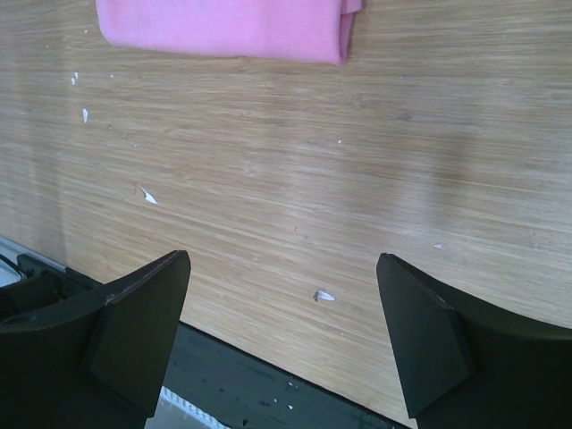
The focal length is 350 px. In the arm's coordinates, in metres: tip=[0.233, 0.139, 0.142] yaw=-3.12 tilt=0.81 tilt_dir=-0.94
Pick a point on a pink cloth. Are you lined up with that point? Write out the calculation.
Pink cloth: at (302, 30)
Where the gripper would land, going straight down: (375, 203)
Error right in the picture ≈ -0.057 m
Error up in the picture ≈ 0.122 m
Picture right, in the arm's axes = (cos(yaw), sin(yaw)) = (cos(-3.12), sin(-3.12)) = (-1.000, -0.022)
Picture up, in the arm's axes = (-sin(yaw), cos(yaw)) = (0.022, -1.000)
Move = error right · picture right + error up · picture up = -0.057 · (-1.000, -0.022) + 0.122 · (0.022, -1.000) = (0.060, -0.121) m
New position = tip + move = (0.233, 0.139) + (0.060, -0.121) = (0.293, 0.018) m
Distance to move = √(0.060² + (-0.121)²) = 0.135 m
Lined up (within 0.02 m)? 0.135 ≥ 0.02, so no
